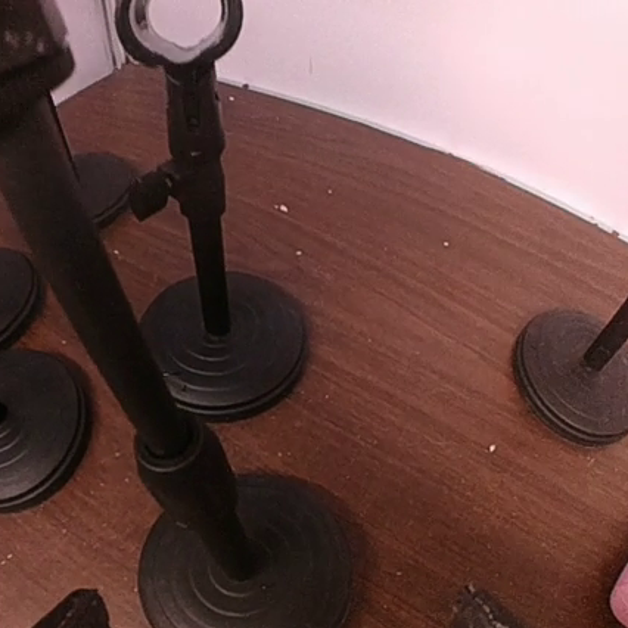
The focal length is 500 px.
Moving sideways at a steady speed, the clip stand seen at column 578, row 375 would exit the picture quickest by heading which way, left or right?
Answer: right
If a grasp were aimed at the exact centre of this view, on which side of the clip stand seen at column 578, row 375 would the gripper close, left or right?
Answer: left
